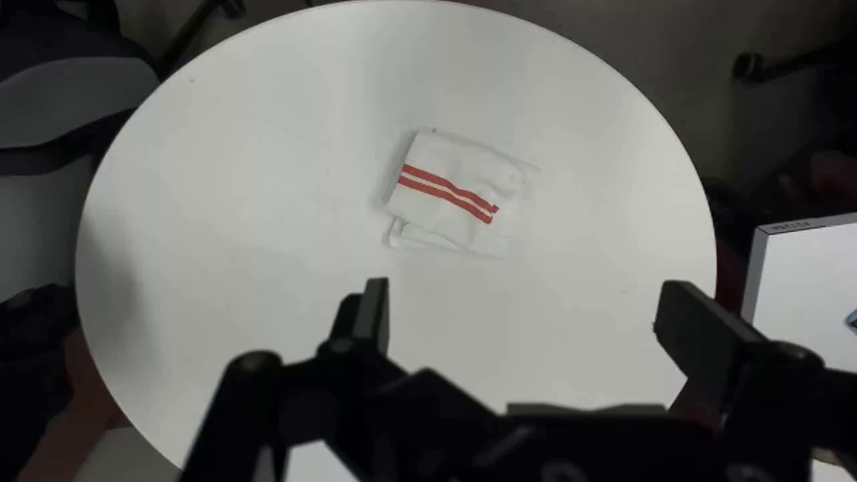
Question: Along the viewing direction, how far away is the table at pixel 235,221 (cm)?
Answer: Looks like 64.1 centimetres.

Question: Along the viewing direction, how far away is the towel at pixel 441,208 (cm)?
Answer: Looks like 61.9 centimetres.

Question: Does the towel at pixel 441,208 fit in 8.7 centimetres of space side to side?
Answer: Nope

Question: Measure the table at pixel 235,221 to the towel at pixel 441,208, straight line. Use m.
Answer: Straight line: 0.270 metres.

